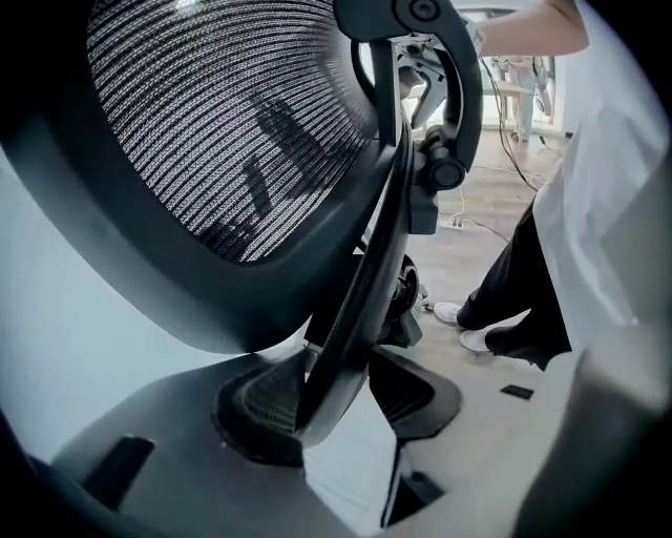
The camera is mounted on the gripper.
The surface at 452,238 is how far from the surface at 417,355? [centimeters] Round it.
Roughly 96 centimeters in a straight line.
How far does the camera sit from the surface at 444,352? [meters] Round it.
Roughly 0.81 meters from the viewpoint.
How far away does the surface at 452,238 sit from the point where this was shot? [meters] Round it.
That's 1.13 meters.
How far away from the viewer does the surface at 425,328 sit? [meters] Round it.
I'd estimate 0.94 meters.
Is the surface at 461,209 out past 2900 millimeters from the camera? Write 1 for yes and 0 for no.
0
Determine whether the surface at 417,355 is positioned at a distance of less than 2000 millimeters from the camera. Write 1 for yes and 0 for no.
1
